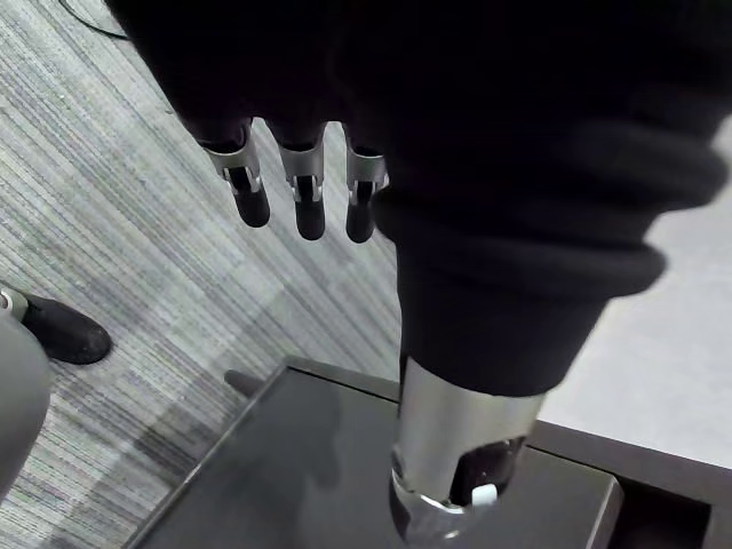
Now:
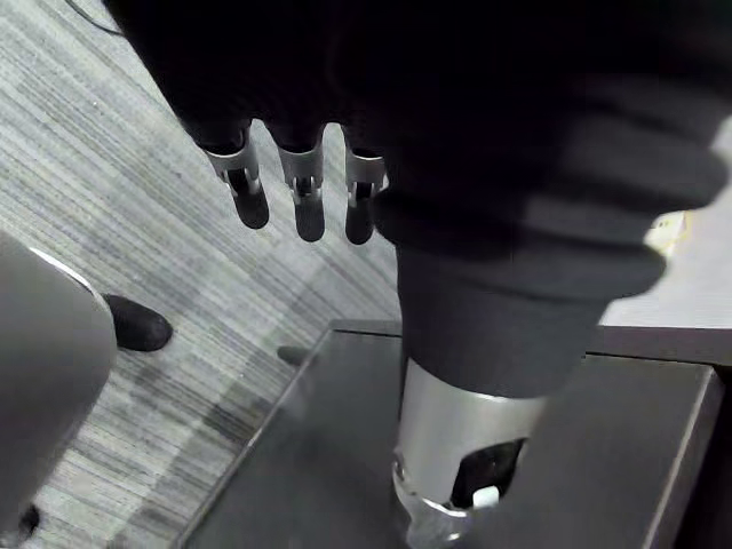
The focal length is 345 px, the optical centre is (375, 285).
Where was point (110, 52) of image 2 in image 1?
[88, 47]
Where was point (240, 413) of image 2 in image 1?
[177, 438]
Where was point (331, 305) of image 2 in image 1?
[285, 332]
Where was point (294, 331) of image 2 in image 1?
[245, 355]
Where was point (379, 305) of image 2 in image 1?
[333, 338]
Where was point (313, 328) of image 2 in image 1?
[265, 354]
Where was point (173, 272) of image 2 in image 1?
[121, 282]
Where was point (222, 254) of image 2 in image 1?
[179, 268]
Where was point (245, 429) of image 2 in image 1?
[180, 455]
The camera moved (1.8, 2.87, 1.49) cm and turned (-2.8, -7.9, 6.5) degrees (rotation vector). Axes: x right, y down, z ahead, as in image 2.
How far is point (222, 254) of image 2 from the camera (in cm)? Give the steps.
Match in image 1: (179, 268)
Lens distortion: small
Corrected for the turn = (179, 268) rotated by (2.8, 7.9, -6.5) degrees = (236, 271)
Parallax in y = 271 - 254 = 17 px
Pixels from centre = 271 - 285 = -14 px
Depth = (focal length * move down - pixels from centre * move ahead) / parallax = (345 * 2.87 - (-14) * 1.49) / 17 = (990.15 - (-20.86)) / 17 = 1011.01 / 17 = 59.5 cm
